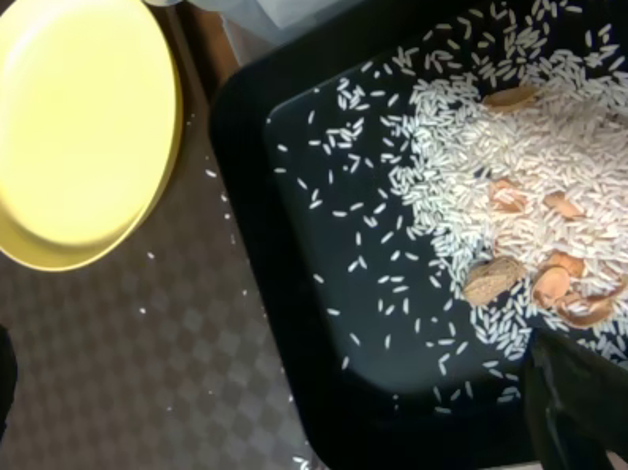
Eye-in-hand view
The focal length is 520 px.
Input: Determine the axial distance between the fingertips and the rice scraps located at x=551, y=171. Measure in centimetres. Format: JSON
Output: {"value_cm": 12.2}
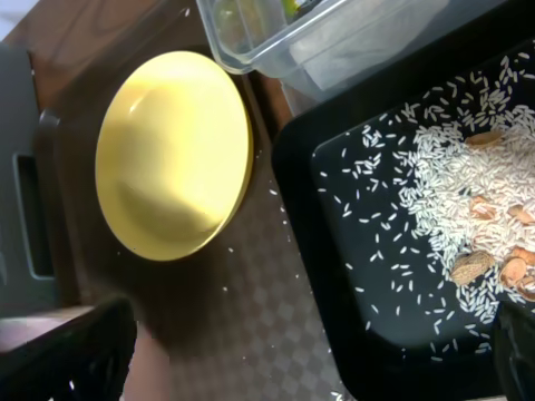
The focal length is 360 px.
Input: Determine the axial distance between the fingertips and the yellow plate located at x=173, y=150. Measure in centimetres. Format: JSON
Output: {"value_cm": 24.7}
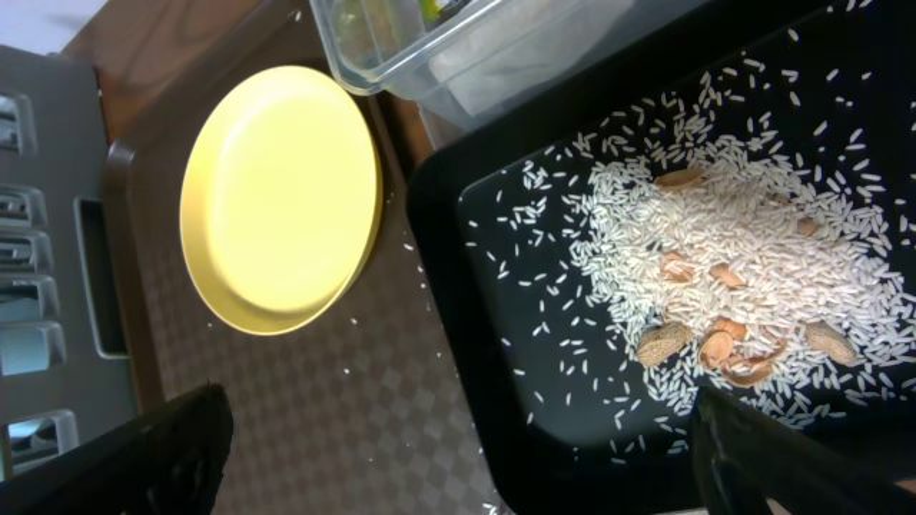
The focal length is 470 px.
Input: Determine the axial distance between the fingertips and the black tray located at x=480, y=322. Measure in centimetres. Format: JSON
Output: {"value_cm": 14.6}
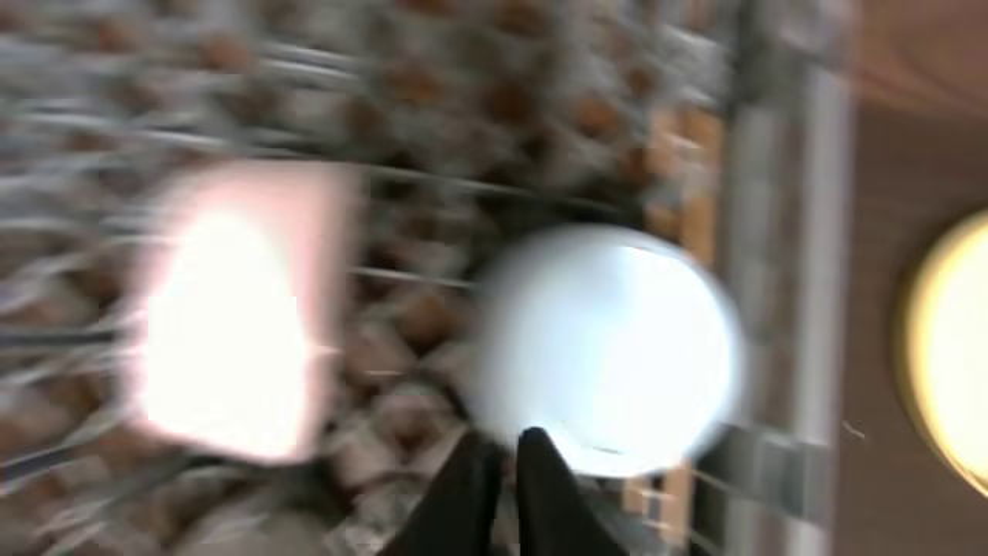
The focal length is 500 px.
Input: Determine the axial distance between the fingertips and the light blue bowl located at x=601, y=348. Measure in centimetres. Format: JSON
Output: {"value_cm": 8.7}
